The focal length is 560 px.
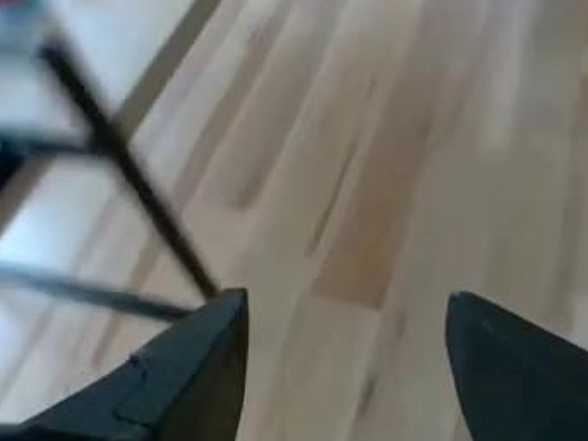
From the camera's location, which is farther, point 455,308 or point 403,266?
point 403,266

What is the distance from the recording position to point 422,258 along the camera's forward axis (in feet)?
0.928

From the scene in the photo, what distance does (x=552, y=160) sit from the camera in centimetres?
30.2

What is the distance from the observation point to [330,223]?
1.006ft

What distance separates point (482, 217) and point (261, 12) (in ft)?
0.831

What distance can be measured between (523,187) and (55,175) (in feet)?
0.962

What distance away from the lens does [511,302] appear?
259 mm

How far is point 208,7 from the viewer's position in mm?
211

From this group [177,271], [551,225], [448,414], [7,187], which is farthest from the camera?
[7,187]

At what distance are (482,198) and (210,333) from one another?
244mm

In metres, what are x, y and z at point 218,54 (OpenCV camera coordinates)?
(-0.056, -0.125, 0.418)

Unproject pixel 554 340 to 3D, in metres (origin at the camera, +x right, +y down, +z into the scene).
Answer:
(0.039, 0.018, 0.081)

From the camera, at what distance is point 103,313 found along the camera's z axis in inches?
11.87

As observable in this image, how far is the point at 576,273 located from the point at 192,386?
24.4 cm

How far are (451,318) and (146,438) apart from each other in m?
0.065

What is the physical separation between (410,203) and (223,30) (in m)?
0.225

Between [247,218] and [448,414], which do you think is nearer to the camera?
[448,414]

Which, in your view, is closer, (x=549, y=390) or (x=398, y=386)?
(x=549, y=390)

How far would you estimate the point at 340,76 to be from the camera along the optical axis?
37.7cm

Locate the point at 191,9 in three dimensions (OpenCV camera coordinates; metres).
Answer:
(-0.037, -0.076, 0.201)

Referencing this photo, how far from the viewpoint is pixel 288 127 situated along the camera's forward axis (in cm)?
35.7

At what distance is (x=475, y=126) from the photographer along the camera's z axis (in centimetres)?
32.7

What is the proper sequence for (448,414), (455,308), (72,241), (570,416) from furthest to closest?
(72,241) → (448,414) → (455,308) → (570,416)
